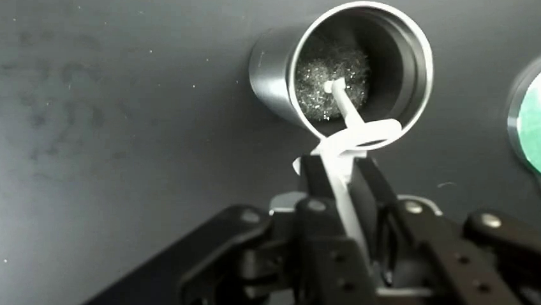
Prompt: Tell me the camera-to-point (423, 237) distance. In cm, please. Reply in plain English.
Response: 11.0 cm or so.

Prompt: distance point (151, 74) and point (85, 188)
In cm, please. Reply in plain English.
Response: I'd say 14.4 cm.

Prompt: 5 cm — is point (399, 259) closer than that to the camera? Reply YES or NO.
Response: NO

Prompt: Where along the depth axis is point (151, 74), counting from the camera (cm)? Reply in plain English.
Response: Roughly 48.2 cm from the viewpoint.

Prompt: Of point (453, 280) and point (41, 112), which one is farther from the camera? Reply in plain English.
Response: My answer is point (41, 112).

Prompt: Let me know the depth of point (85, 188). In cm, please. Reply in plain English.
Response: 50.3 cm.

